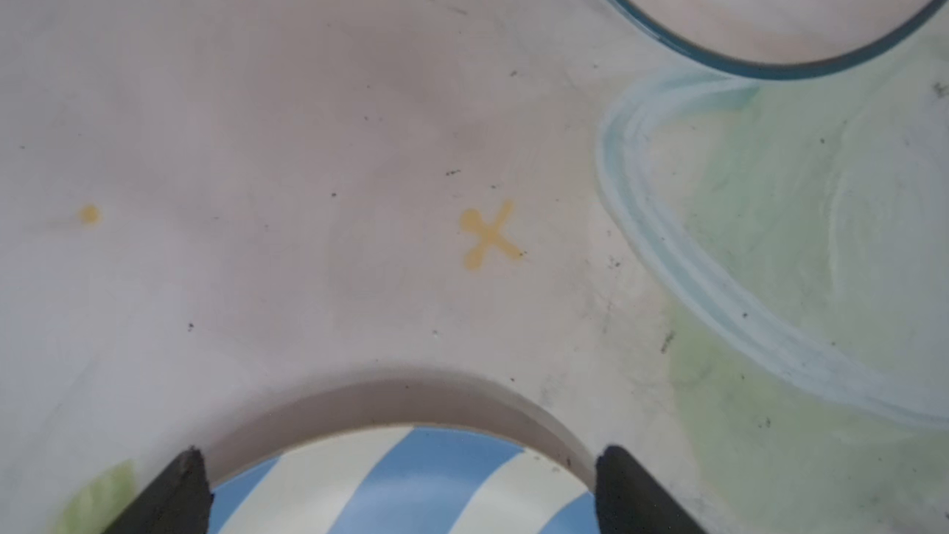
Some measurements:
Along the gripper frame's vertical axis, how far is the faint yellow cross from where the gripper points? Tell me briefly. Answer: 10 millimetres up in the tool frame.
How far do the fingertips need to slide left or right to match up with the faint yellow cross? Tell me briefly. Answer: For the faint yellow cross: 26 millimetres to the right.
